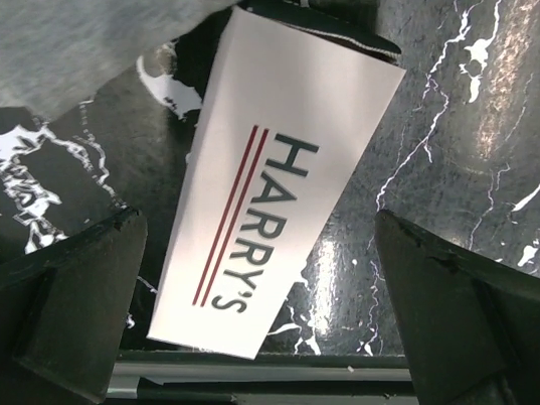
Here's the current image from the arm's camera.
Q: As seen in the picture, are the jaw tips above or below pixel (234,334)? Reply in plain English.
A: In the picture, the jaw tips are above pixel (234,334).
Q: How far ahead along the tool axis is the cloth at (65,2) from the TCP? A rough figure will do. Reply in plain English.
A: The forward distance from the fingertips along the gripper's axis to the cloth at (65,2) is 34 mm.
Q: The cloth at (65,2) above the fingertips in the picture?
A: Yes.
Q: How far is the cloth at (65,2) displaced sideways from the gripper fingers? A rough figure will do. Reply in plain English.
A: The side-to-side move that centers the gripper on the cloth at (65,2) is 61 mm to the left.
